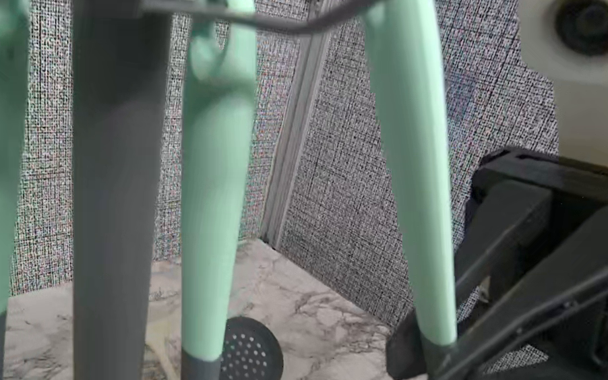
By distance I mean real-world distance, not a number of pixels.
<question>Report the point-to-point distance between pixel 595,65 and pixel 371,180. Roughly is fine.</question>
<answer>71cm</answer>
<question>please estimate depth for pixel 43,270
Roughly is fine.</question>
<answer>62cm</answer>
<question>Is the distance from the camera to pixel 345,166 smaller than the distance from the camera to pixel 573,76?</question>
<answer>nope</answer>
<question>Compute the norm of the vector from pixel 345,166 to pixel 43,270. Roughly is fine.</question>
<answer>56cm</answer>
<question>Tell me the distance from the viewpoint to pixel 595,65. Roughly is fine.</question>
<answer>16cm</answer>
<question>how much further back is pixel 371,180 compared to pixel 317,350
Roughly is fine.</question>
<answer>20cm</answer>
<question>From the camera, how far is pixel 84,18? Roughly is fine.</question>
<answer>7cm</answer>
<question>Estimate how far pixel 573,76 lies from pixel 84,18 in the physical scene. Roughly is fine.</question>
<answer>15cm</answer>
